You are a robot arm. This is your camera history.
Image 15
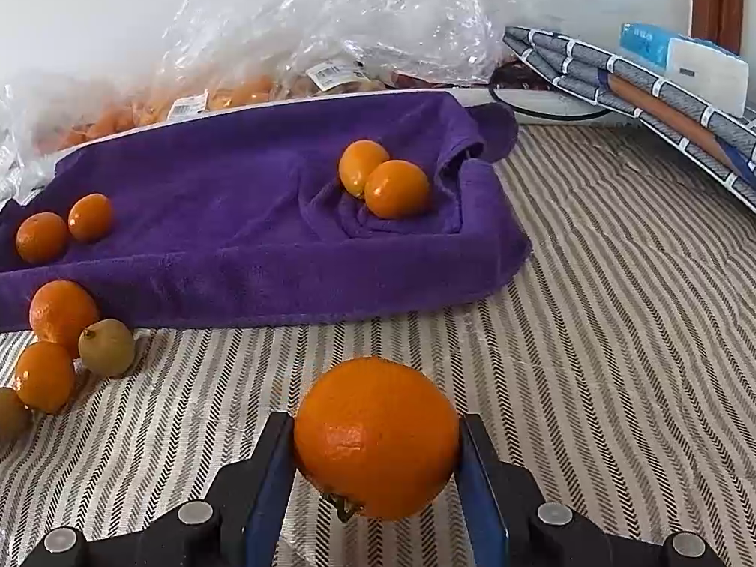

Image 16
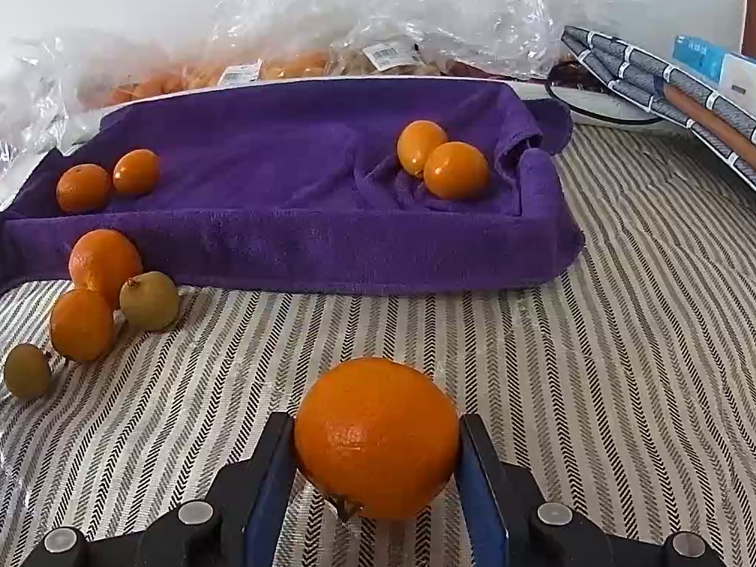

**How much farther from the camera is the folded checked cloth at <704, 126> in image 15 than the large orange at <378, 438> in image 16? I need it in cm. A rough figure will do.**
13 centimeters.

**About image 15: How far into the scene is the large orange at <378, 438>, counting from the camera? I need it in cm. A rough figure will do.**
10 centimeters.

